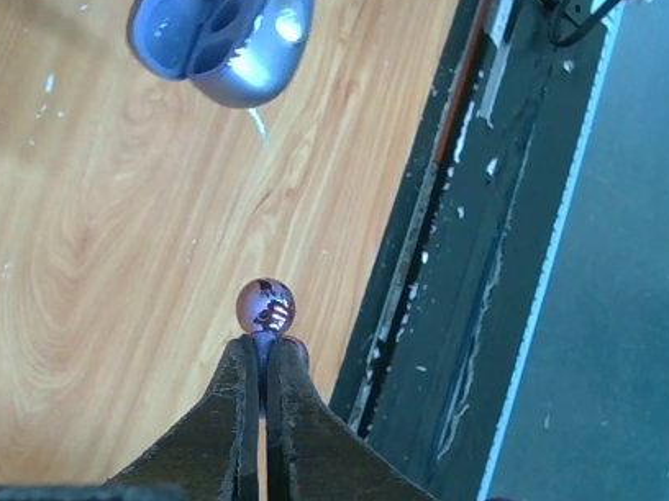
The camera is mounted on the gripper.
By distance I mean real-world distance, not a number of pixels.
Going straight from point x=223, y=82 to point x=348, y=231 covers 20 cm.
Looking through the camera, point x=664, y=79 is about 63 cm away.
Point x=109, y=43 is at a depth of 32 cm.
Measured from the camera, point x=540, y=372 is 54 cm away.
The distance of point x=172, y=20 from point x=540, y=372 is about 40 cm.
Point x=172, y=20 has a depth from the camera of 23 cm.
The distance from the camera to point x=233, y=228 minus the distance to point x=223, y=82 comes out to 14 cm.
